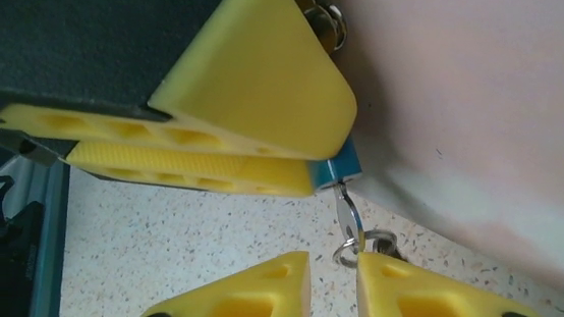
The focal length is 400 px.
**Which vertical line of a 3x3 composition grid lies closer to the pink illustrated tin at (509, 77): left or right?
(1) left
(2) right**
2

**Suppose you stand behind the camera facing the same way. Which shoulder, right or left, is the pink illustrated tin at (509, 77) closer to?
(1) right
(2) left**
1

